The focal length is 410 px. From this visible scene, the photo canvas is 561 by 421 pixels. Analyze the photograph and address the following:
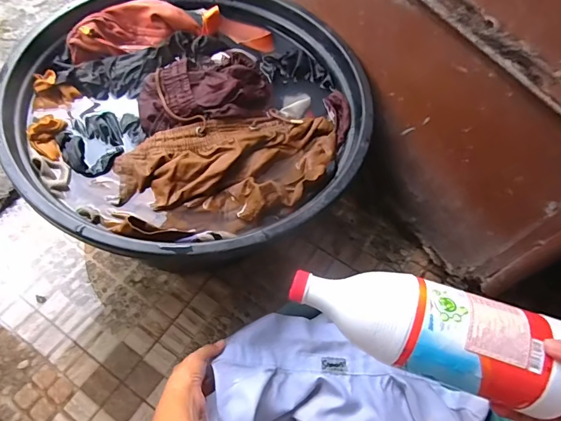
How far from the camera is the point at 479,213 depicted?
637 mm

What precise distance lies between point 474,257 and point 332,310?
0.401m

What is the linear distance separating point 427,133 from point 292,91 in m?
0.232

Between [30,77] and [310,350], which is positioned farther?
[30,77]

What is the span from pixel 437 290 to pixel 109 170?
45.7cm

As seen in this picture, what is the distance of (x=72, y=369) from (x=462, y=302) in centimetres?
58.7

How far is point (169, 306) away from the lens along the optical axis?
2.276 ft

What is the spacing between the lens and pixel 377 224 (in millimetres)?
841

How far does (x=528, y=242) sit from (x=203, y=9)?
67.4 centimetres

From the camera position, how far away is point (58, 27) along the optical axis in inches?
26.49

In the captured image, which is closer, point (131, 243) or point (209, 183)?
point (131, 243)

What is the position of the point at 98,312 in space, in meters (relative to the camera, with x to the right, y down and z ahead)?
(-0.317, 0.177, 0.671)

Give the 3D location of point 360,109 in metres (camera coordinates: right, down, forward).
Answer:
(0.122, -0.155, 0.660)

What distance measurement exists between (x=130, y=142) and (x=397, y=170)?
0.461 metres

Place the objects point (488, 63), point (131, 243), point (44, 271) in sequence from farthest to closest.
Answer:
1. point (44, 271)
2. point (488, 63)
3. point (131, 243)

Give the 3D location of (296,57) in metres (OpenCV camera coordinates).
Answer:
(0.024, -0.266, 0.739)

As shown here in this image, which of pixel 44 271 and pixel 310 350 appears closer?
pixel 310 350

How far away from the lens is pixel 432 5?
56.4cm

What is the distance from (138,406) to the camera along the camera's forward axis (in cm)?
61.0

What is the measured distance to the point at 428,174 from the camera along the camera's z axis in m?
0.697

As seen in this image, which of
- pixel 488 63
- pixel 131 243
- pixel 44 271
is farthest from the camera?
pixel 44 271

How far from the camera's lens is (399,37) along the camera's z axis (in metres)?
0.648

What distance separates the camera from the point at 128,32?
735mm
